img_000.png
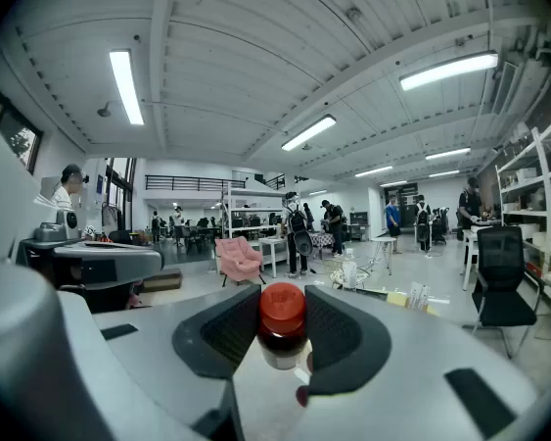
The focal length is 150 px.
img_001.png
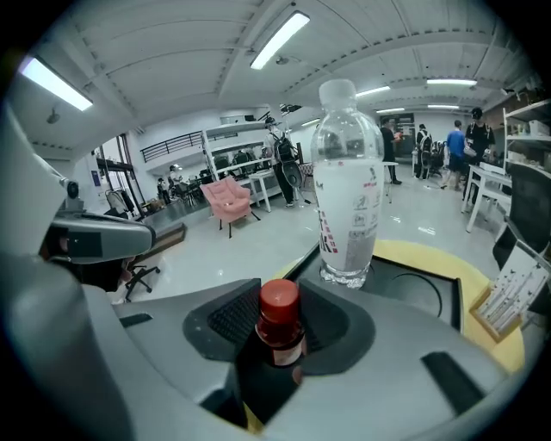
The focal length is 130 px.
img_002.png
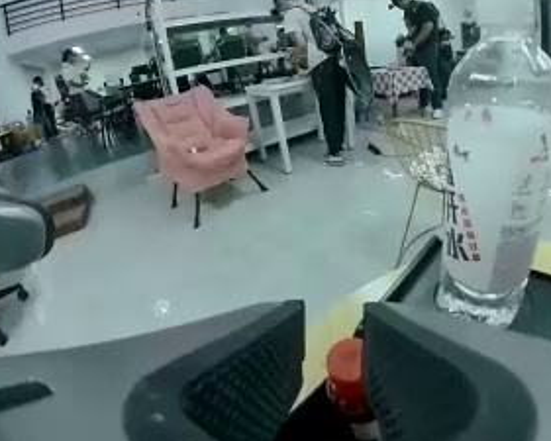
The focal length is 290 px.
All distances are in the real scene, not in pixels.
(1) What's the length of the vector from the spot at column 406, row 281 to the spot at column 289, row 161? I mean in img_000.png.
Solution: approx. 425 cm
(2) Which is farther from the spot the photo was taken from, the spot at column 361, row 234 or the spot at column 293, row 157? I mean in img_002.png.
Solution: the spot at column 293, row 157
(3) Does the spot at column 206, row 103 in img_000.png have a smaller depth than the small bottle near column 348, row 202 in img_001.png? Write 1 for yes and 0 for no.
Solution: 0
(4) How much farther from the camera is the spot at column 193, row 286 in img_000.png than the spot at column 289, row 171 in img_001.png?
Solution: 38 cm
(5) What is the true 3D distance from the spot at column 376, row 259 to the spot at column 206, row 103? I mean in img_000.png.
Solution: approx. 477 cm
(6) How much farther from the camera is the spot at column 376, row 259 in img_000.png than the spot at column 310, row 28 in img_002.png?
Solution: 121 cm
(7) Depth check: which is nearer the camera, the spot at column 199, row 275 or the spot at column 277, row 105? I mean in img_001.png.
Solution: the spot at column 199, row 275
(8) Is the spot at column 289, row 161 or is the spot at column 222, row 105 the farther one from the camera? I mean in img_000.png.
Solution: the spot at column 289, row 161
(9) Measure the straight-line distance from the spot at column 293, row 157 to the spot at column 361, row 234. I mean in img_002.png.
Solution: approx. 146 cm
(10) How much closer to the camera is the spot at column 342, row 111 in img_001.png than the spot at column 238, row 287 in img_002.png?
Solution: 150 cm
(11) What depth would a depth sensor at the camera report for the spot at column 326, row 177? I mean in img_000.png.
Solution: approx. 506 cm
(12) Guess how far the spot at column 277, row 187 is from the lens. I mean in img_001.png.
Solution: approx. 349 cm
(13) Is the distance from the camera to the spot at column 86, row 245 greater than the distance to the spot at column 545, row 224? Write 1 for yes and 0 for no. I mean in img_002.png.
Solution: 1
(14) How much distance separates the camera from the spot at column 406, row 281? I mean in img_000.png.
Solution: approx. 194 cm
